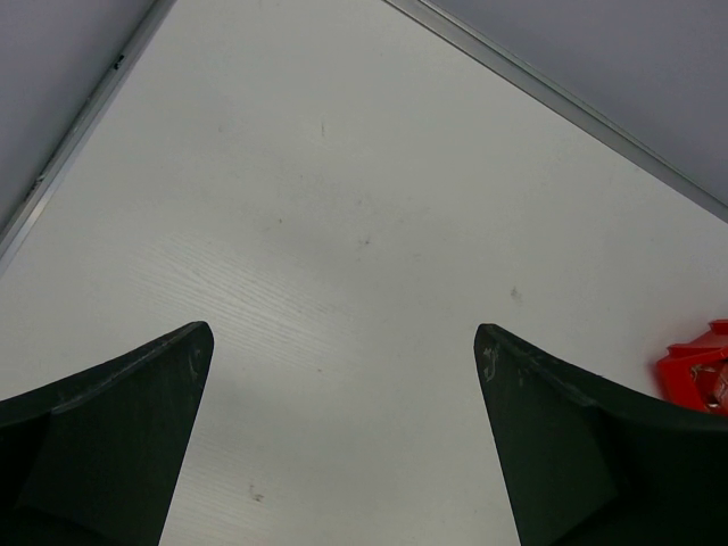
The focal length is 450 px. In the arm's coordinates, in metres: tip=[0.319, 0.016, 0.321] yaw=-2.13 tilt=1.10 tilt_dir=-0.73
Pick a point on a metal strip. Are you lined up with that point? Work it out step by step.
Metal strip: at (47, 182)
Going straight down, the gripper lands at: (255, 352)
Offset right in the image ~ -0.197 m
Offset up in the image ~ 0.153 m
Image right, in the arm's axes = (cos(yaw), sin(yaw)) = (cos(-2.13), sin(-2.13)) = (-0.531, -0.848)
Image up, in the arm's axes = (-sin(yaw), cos(yaw)) = (0.848, -0.531)
Move = offset right * image right + offset up * image up = -0.197 * (-0.531, -0.848) + 0.153 * (0.848, -0.531) = (0.234, 0.086) m
Target = tip + move = (0.319, 0.016) + (0.234, 0.086) = (0.553, 0.102) m
Distance to move = sqrt(0.234**2 + 0.086**2) = 0.249 m
Lined up (within 0.02 m)? 0.249 >= 0.02, so no
